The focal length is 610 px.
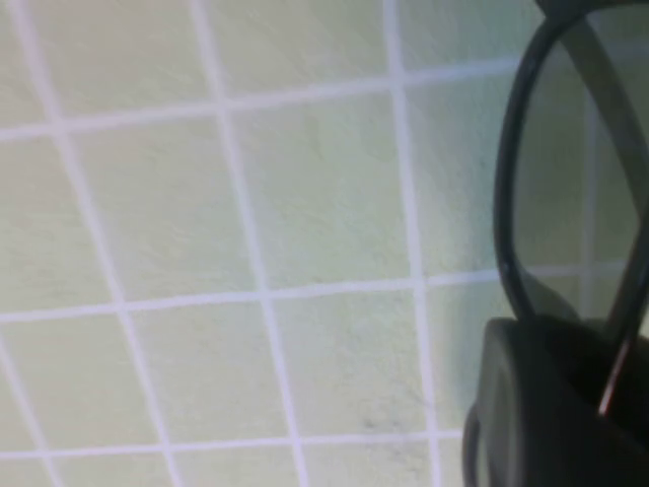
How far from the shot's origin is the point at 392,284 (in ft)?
0.562

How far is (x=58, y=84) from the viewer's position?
15.8 cm

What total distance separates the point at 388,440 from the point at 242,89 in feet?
0.375

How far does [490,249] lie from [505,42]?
0.052 metres

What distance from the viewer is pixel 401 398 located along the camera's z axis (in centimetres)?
18.6

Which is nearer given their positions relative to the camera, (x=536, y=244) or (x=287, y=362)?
(x=536, y=244)

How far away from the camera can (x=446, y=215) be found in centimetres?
16.1

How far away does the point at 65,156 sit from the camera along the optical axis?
16.6cm

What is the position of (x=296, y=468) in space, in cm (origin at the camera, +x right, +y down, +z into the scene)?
(-0.8, 6.9, 20.0)

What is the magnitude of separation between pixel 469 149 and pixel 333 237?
4.2cm

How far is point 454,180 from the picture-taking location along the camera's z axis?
0.515 ft

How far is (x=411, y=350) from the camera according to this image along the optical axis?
0.179 metres

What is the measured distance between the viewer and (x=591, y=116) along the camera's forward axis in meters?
0.134

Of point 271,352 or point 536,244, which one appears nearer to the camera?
point 536,244

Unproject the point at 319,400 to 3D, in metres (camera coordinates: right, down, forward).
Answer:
(-0.001, 0.044, 0.190)

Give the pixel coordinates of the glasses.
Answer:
(568, 183)

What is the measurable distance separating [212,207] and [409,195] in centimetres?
5.3
